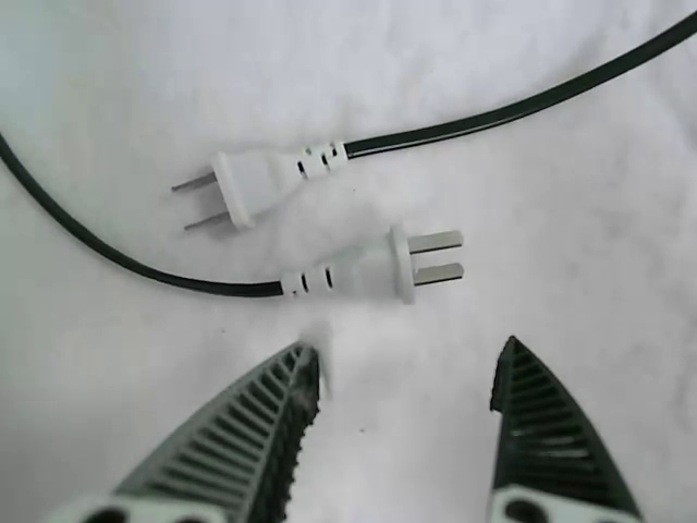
Q: What's the spatial distance between the spot at (x=347, y=48) and the spot at (x=521, y=119) in centimeters?
A: 5.5
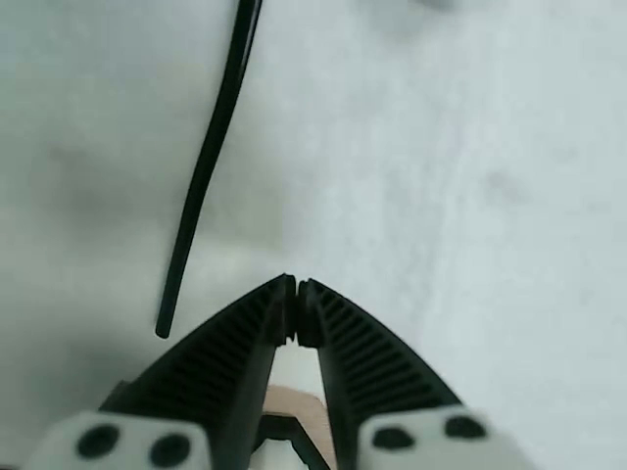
Q: What's the spatial distance between the spot at (x=483, y=308) and the spot at (x=523, y=241) in centimeters?
A: 2.6
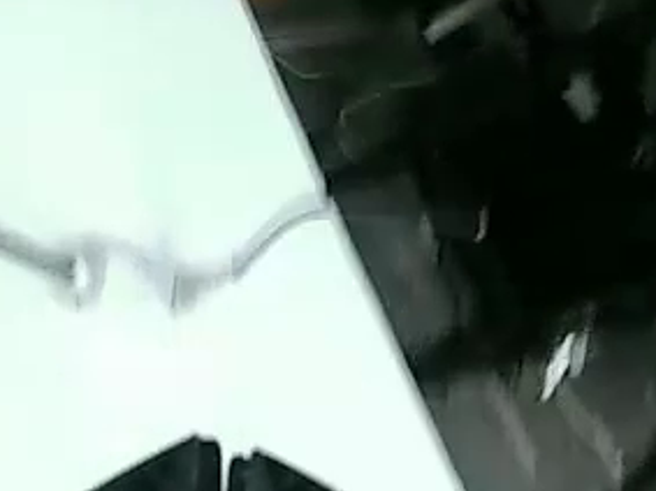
Q: What's the spatial distance between the spot at (x=135, y=207) and the spot at (x=179, y=392) in centimeters?
A: 8.3
